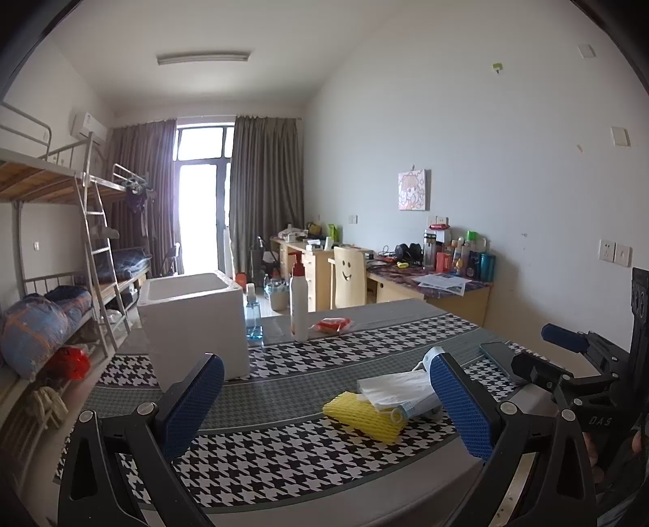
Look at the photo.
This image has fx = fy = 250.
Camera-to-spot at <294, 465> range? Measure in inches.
9.1
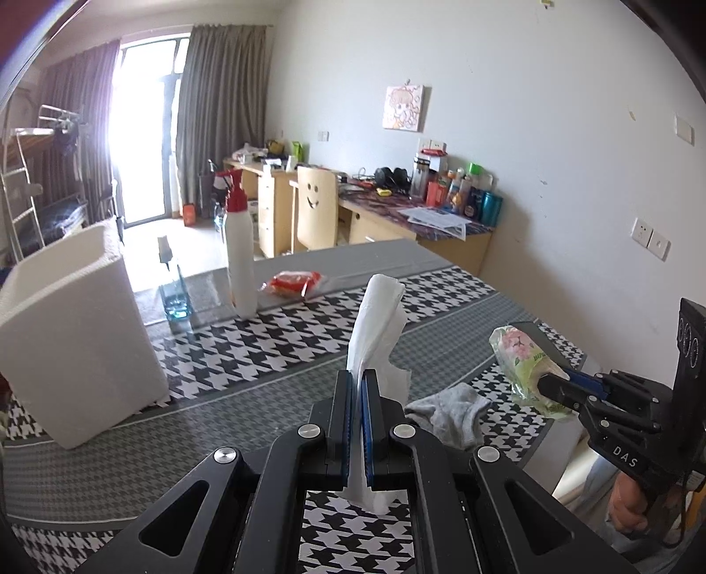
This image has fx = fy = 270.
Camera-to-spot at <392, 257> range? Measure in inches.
23.4
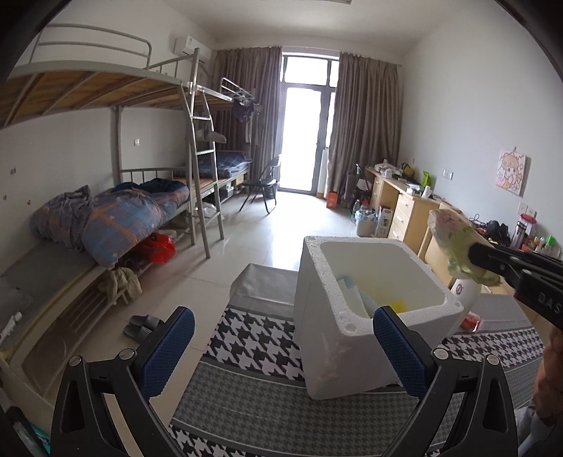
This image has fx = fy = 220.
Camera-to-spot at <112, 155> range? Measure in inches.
62.8
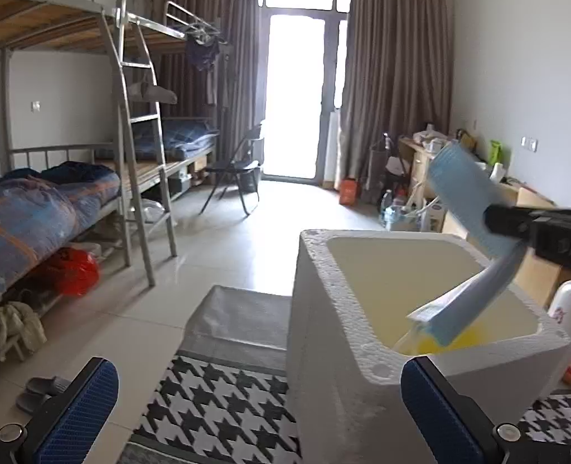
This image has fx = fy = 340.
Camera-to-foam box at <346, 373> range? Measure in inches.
6.7
